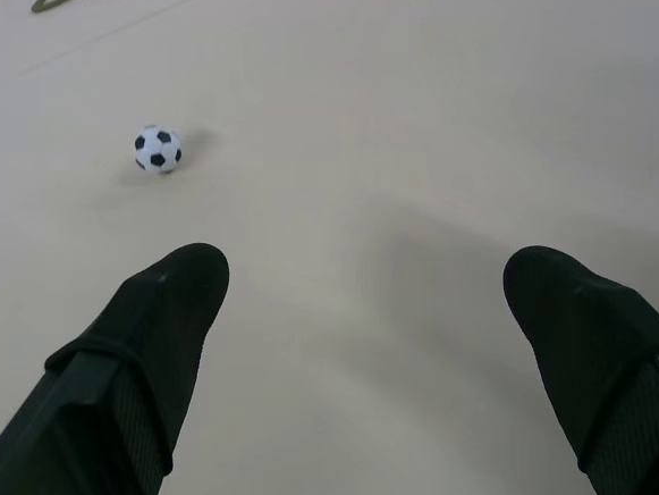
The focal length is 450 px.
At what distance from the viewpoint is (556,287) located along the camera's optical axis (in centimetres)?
8.3

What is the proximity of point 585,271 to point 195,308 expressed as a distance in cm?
7.5

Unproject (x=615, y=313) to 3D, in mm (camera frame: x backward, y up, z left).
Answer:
(-68, -10, -44)

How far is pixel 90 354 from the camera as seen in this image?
0.204ft

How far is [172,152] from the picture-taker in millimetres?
241

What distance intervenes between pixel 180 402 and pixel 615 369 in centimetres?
7.0

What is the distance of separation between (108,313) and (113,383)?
0.013 meters

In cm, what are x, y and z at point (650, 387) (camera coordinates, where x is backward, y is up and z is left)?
(-6.0, -1.9, -4.4)

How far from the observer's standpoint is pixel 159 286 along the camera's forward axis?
0.246 feet

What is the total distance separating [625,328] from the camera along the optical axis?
0.216ft

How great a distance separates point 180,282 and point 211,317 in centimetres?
1.8

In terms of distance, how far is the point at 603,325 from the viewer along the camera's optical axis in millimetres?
69

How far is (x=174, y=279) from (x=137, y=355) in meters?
0.019

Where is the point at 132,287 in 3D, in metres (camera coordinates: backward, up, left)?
(-0.075, -0.007, 0.033)

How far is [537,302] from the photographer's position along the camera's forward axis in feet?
0.299

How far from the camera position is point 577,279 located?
0.079 metres

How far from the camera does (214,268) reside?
3.99 inches
